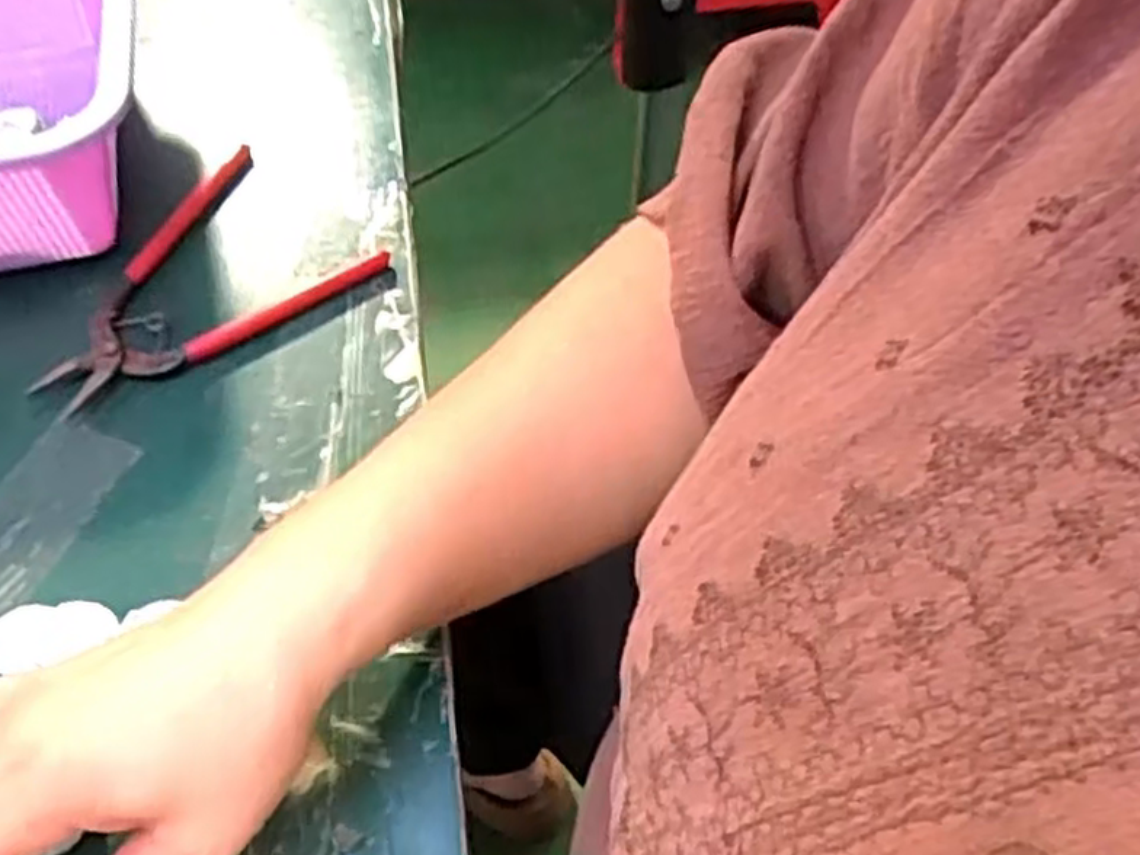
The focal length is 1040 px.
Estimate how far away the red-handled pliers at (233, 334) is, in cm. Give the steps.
Edge pixels: (62, 418), (390, 254)
Actual size parallel to the image plane: about 15.8 cm
Size in pixels = sqrt((390 - 62)^2 + (418 - 254)^2) = 367 px
Distance = focal length * actual size / size in pixels = 1040 * 15.8 / 367 = 44.8 cm
